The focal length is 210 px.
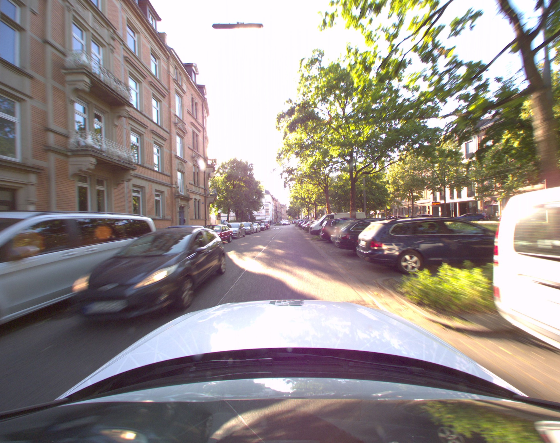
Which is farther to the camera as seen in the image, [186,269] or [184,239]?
[184,239]

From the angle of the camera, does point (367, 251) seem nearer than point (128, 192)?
Yes

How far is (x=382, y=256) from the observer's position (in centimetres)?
566

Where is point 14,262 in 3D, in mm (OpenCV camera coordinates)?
(-4104, 629, 3188)

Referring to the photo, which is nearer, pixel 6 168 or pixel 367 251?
pixel 367 251

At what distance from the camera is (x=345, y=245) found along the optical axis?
8394 mm

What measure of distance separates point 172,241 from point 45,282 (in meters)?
2.43

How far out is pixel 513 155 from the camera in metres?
11.4

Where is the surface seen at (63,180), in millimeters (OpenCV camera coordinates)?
(-9692, -1718, 9223)

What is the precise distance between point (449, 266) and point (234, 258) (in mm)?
7145

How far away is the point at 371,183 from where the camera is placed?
31.6 meters

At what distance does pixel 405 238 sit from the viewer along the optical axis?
5609 millimetres

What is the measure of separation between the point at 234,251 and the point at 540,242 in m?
10.2

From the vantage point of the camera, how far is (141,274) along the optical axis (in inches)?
139

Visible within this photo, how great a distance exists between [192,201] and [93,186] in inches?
435

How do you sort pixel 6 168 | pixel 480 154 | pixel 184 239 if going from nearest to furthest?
pixel 184 239 → pixel 6 168 → pixel 480 154

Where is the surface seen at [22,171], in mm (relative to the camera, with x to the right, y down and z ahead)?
(-9728, -1774, 7793)

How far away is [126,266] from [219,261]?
255 cm

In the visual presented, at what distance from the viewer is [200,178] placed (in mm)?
23978

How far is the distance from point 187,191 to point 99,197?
9085 mm

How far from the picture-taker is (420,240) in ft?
18.2

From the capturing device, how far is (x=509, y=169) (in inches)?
1116

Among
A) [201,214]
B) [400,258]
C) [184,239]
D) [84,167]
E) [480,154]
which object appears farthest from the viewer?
[201,214]
